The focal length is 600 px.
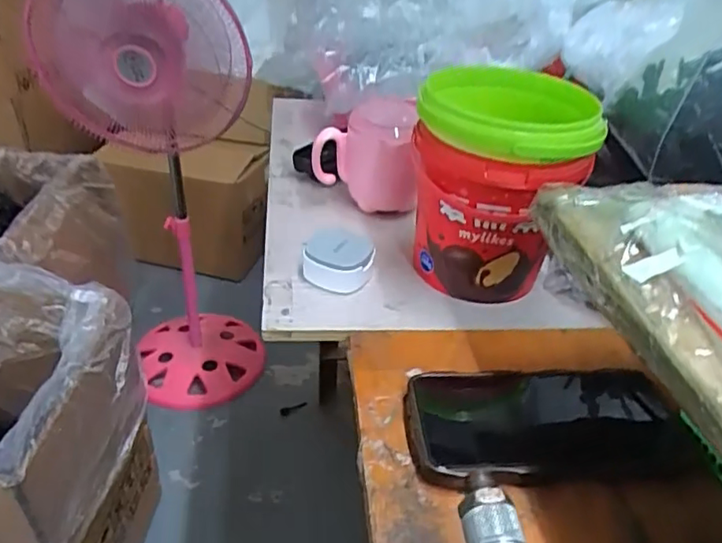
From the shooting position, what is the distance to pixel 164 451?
120.8 centimetres

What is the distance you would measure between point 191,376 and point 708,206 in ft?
3.961

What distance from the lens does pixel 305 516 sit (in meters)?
1.145

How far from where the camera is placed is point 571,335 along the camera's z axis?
0.450 meters

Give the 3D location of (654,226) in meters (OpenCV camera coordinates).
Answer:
(0.146, -0.022, 0.298)

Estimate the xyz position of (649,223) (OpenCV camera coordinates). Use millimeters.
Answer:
(144, -24, 300)

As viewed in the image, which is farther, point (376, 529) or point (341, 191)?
point (341, 191)

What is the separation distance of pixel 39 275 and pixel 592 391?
0.715 meters

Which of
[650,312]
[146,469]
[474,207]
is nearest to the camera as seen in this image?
[650,312]

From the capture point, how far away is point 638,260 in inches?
11.25

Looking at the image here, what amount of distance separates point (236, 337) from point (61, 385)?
739mm

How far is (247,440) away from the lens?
1252 millimetres

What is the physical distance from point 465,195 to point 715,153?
7.05 inches

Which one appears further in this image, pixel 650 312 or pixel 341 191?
pixel 341 191

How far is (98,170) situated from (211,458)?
646 mm

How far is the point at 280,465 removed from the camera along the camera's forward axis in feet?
3.992

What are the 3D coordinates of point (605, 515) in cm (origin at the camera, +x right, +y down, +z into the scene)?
(13.5, 13.4, 33.0)

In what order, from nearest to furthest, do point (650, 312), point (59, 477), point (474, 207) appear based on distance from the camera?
point (650, 312) < point (474, 207) < point (59, 477)

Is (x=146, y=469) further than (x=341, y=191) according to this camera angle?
Yes

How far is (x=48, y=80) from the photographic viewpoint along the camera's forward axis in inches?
42.09

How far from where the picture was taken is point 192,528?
1114mm

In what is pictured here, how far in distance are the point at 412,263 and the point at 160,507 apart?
873mm

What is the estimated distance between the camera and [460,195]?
1.420 ft
